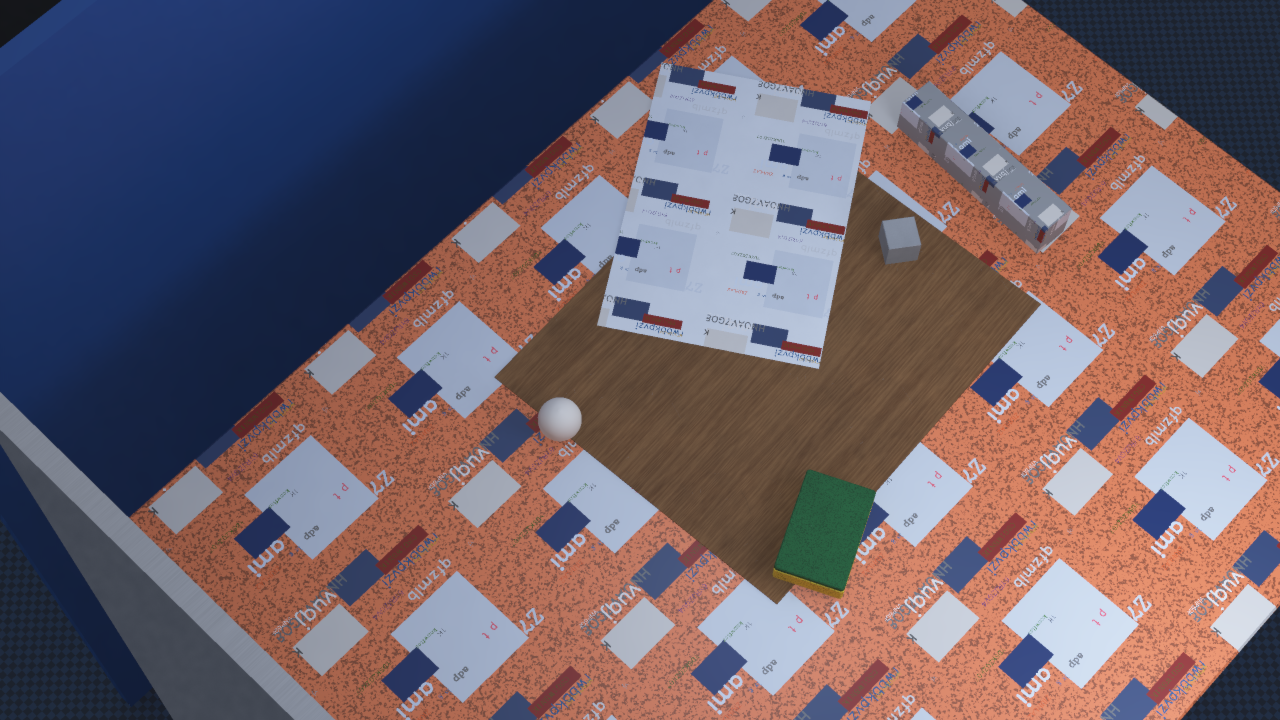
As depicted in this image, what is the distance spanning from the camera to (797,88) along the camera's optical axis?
2174 mm

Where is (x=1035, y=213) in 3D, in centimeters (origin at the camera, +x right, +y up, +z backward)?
(37.0, 13.7, -206.6)

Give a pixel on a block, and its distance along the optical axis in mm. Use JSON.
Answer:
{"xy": [899, 240], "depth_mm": 2067}

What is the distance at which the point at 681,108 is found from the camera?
2.162 meters

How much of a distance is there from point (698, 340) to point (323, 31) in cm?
45.3

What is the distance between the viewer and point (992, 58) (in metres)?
2.194

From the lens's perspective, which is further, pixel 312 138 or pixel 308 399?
pixel 312 138

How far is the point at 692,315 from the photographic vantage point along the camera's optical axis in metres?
2.065

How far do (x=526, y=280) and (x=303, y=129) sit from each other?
0.277m

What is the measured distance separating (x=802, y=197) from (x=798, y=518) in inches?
13.46

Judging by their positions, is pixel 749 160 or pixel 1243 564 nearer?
pixel 1243 564

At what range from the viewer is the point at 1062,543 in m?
1.973

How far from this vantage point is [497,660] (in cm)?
192.0

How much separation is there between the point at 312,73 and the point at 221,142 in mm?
114

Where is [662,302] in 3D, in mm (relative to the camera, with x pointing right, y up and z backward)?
(21, 54, -2070)

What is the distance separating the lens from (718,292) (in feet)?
6.810

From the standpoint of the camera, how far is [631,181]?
6.981 feet

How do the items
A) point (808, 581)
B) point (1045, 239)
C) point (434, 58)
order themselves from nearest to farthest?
1. point (808, 581)
2. point (1045, 239)
3. point (434, 58)
